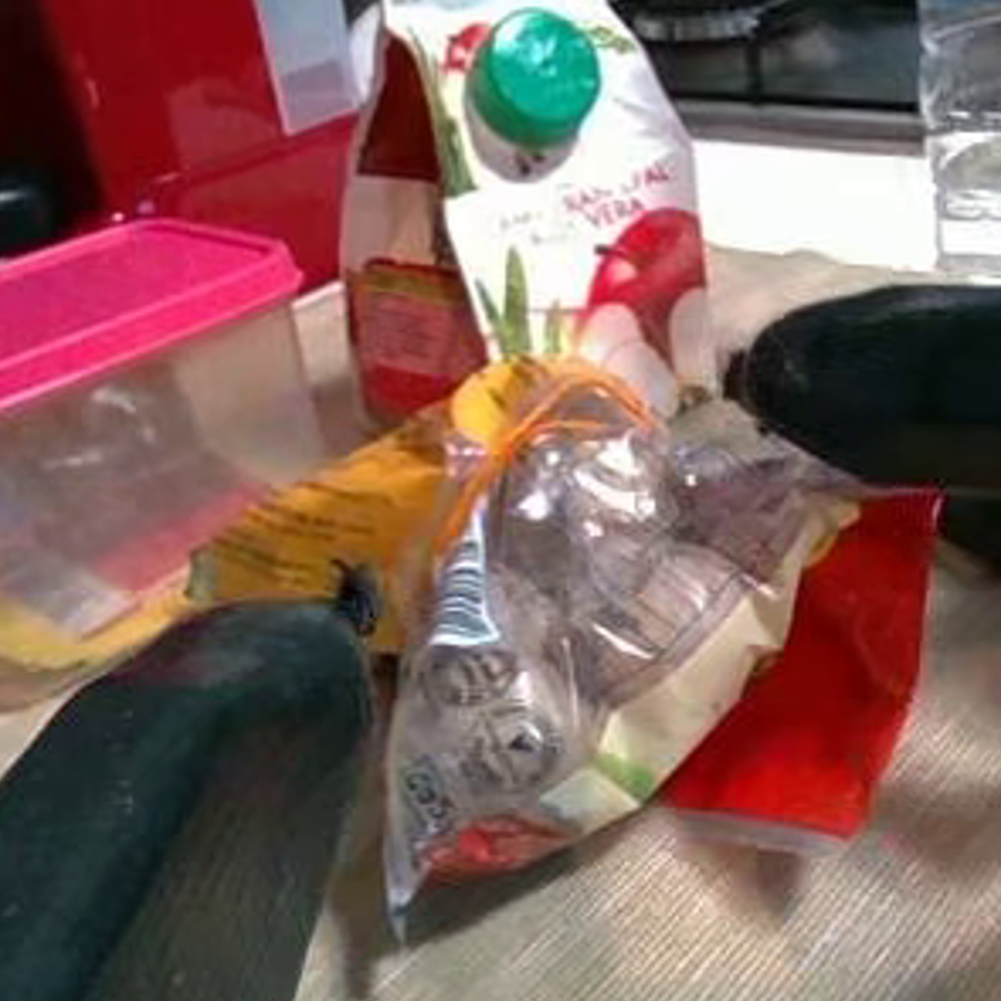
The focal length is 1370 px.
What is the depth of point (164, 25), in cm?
38.8
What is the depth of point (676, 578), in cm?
20.4
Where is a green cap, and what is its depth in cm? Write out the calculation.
Position in the image: (534, 69)
Opposite edges: (497, 134), (573, 21)
Apparent size = √((573 - 497)² + (134 - 21)²) = 136 px
Physical size ≈ 3.1 cm
Depth = focal length × physical size / apparent size = 1370 × 3.1 / 136 = 31.2 cm
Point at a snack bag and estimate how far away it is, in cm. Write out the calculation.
Position in the image: (520, 205)
Opposite edges: (350, 187), (692, 170)
Apparent size = √((692 - 350)² + (187 - 170)²) = 342 px
Physical size ≈ 7.8 cm
Depth = focal length × physical size / apparent size = 1370 × 7.8 / 342 = 31.2 cm
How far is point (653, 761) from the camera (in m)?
0.195
